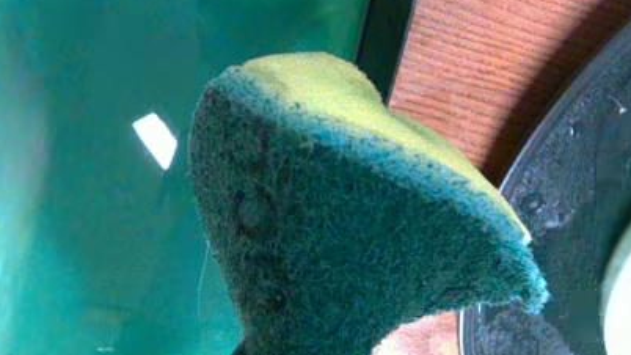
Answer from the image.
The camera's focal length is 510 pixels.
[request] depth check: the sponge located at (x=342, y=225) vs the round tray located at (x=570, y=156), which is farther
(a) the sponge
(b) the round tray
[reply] (b)
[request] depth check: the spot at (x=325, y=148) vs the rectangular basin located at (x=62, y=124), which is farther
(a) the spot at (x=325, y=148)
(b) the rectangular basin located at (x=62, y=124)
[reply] (b)
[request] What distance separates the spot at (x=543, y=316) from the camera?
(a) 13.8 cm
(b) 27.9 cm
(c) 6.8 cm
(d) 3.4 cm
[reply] (b)
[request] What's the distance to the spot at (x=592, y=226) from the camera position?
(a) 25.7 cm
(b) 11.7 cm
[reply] (a)
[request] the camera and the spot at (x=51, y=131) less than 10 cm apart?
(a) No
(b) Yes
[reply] (a)
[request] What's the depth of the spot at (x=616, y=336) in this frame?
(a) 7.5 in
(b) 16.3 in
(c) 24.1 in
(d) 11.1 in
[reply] (d)
